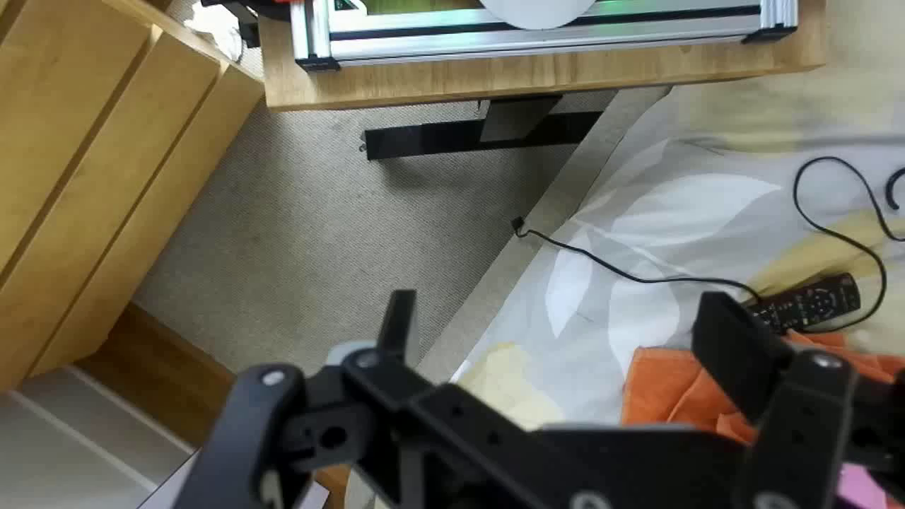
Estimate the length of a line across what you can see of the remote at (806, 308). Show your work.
Real size ≈ 5.0 cm
Edge pixels: (799, 288), (812, 325)
Apparent size = √((812 − 799)² + (325 − 288)²) = 39 px
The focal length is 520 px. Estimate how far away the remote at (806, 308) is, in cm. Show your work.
Depth = focal length × real size ÷ apparent size = 520 × 5.0 ÷ 39 = 66.7 cm
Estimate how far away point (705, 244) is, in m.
0.669
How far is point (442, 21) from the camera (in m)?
0.535
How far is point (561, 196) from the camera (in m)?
0.976
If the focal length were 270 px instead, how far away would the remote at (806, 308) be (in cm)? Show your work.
Depth = focal length × real size ÷ apparent size = 270 × 5.0 ÷ 39 = 34.6 cm
